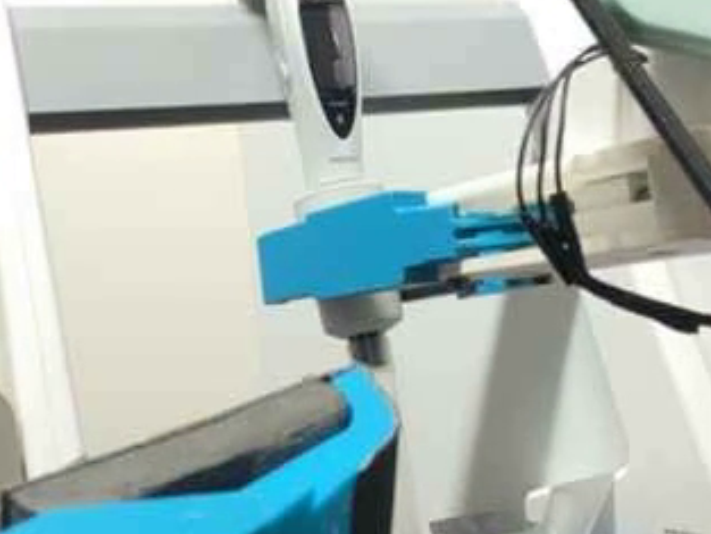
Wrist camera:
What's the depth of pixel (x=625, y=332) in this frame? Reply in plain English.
Pixel (x=625, y=332) sits 45.6 cm from the camera.
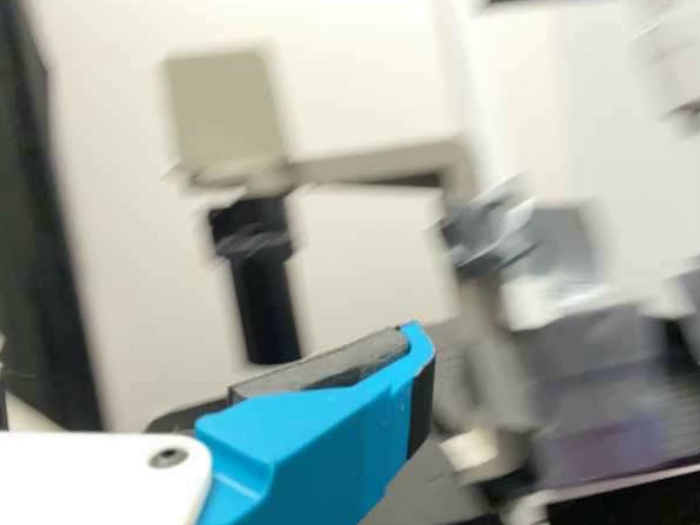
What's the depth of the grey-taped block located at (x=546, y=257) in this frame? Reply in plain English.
The grey-taped block located at (x=546, y=257) sits 30.5 cm from the camera.
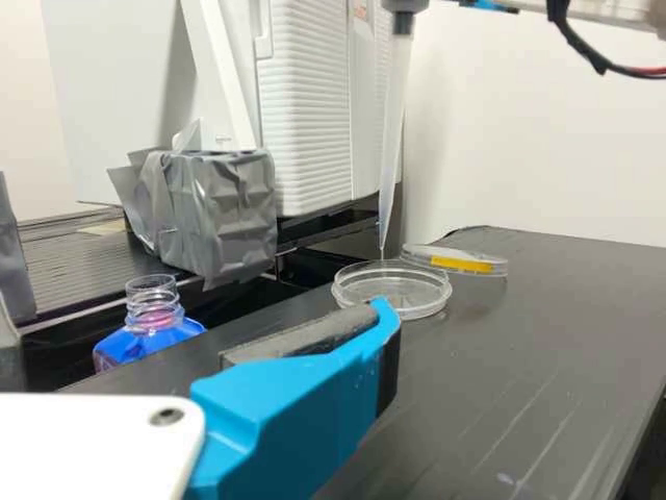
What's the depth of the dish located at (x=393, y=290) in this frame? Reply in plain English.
The dish located at (x=393, y=290) sits 38.5 cm from the camera.
